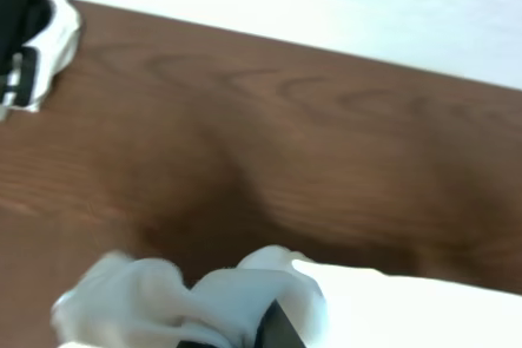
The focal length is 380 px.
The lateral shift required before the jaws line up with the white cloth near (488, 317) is 23.5 cm right.
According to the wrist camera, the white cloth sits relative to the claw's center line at 21.3 cm down.
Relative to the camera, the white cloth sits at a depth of 35.9 cm.
